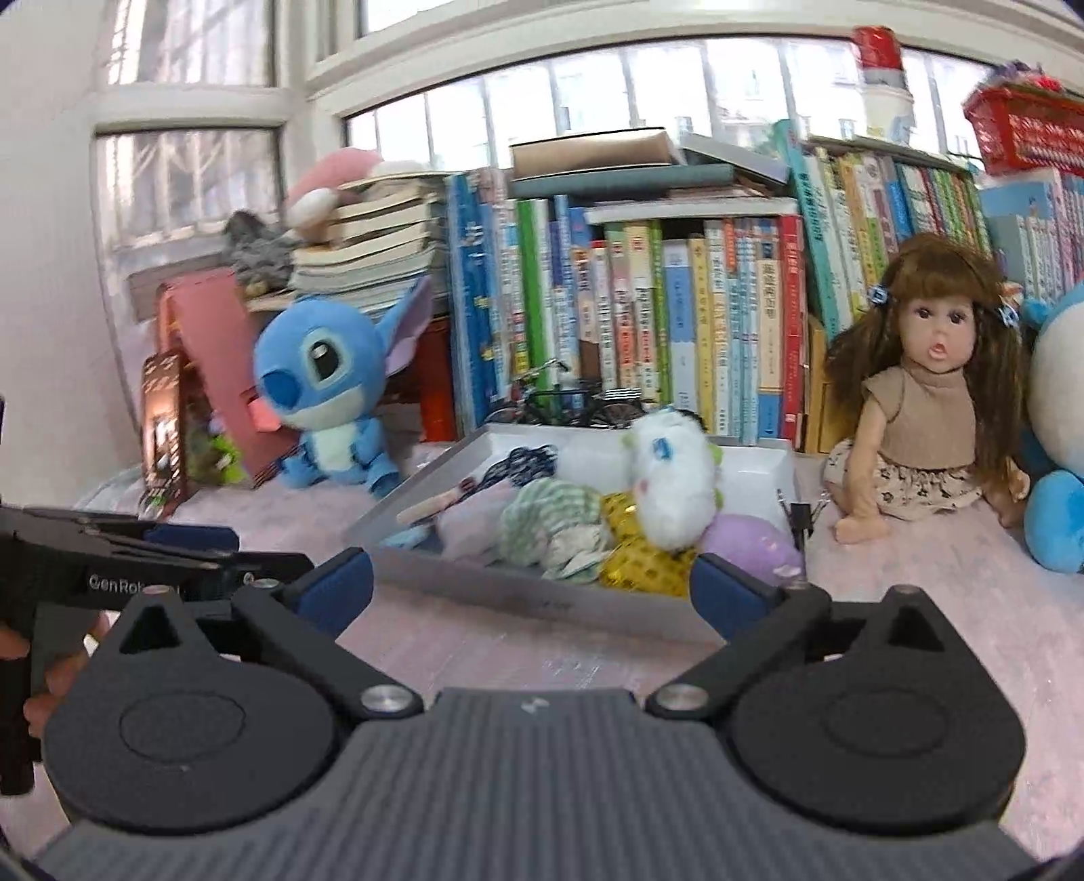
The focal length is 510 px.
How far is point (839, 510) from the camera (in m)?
0.344
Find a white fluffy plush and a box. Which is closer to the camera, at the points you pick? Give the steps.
White fluffy plush: pixel (675, 463), depth ≈ 25.9 cm
Box: pixel (754, 472), depth ≈ 41.3 cm
Compare the depths: 25.9 < 41.3
Answer: white fluffy plush
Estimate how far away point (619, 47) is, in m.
0.561
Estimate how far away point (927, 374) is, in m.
0.299
